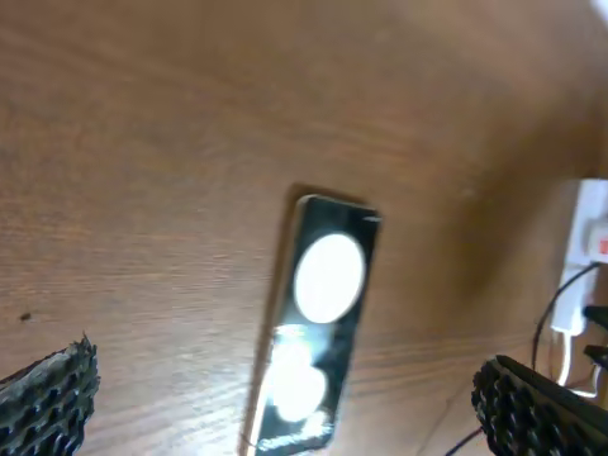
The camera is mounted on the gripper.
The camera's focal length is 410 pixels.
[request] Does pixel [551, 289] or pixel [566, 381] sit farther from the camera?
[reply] pixel [566, 381]
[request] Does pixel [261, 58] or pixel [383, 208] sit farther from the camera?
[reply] pixel [383, 208]
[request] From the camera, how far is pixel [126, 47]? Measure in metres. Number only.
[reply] 0.166
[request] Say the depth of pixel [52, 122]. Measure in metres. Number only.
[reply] 0.154
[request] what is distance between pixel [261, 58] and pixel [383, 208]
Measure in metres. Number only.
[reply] 0.132
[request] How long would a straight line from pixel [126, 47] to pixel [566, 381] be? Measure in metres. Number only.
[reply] 0.751
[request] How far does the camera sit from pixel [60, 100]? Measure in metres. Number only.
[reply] 0.154
